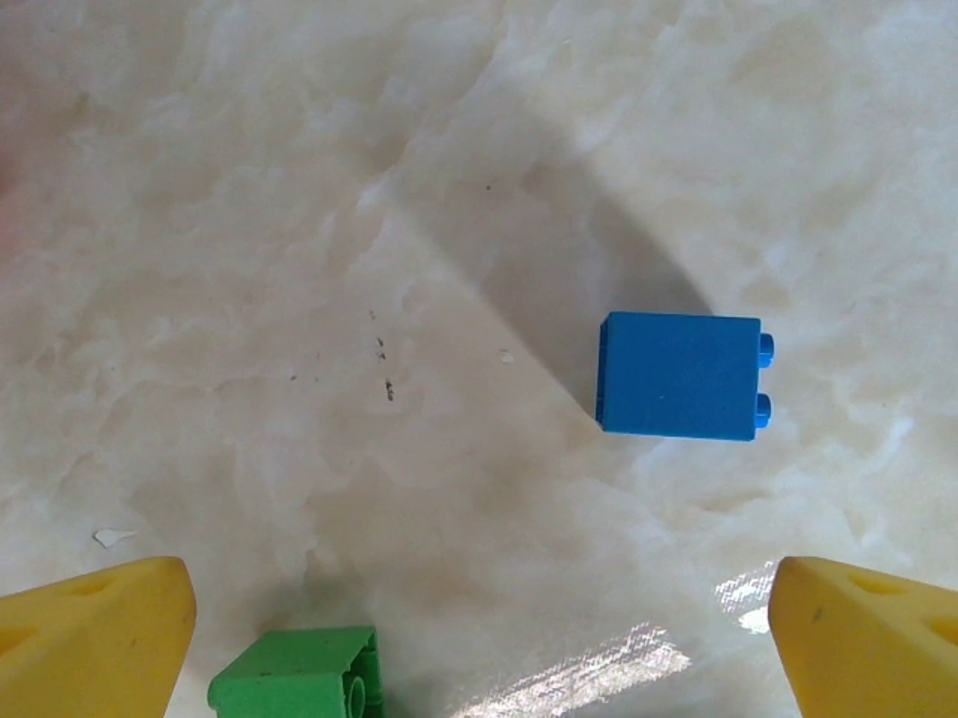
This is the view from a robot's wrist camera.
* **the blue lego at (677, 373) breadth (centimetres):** 4
